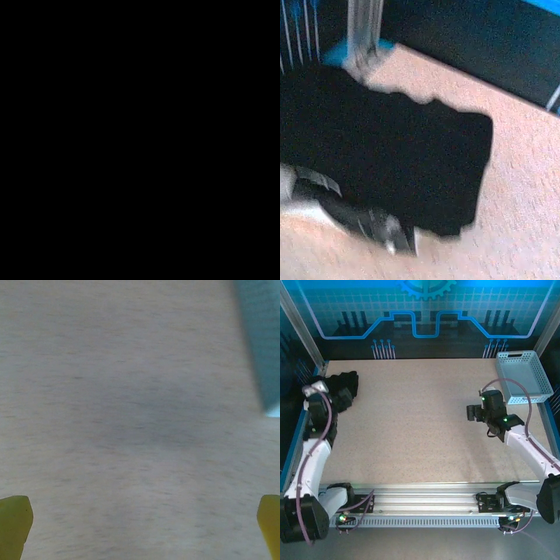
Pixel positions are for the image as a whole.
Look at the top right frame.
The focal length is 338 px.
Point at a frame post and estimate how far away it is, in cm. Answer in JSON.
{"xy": [365, 9], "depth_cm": 50.7}
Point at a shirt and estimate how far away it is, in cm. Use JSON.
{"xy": [380, 152], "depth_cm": 32.2}
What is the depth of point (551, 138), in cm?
49.0
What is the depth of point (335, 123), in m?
0.33
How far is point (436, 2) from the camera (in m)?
0.48
